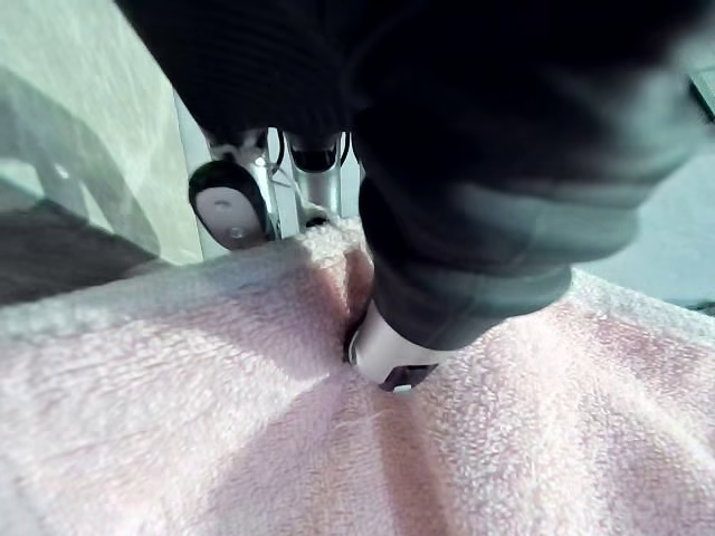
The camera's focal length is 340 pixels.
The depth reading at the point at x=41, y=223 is 84 millimetres.
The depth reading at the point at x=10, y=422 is 90 millimetres.
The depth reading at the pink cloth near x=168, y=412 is 98 millimetres.
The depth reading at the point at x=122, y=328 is 97 millimetres.
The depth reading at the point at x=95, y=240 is 101 millimetres.
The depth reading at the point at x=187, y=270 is 97 millimetres.
